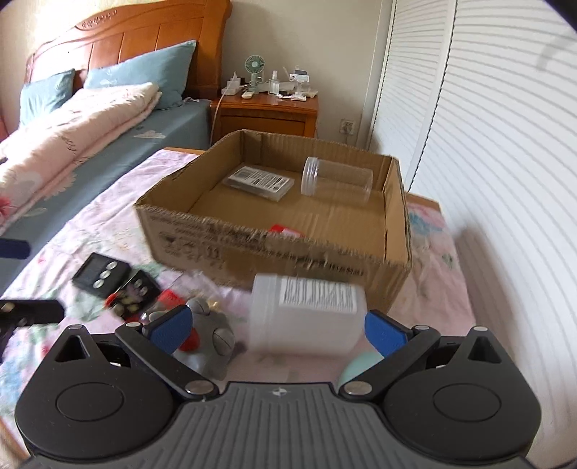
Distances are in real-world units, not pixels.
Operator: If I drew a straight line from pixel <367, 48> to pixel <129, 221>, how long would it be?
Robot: 143.9 cm.
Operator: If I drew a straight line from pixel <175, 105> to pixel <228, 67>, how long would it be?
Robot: 42.4 cm.
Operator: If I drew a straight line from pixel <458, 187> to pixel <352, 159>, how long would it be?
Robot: 29.8 cm.
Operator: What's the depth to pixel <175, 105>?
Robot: 104.1 cm.
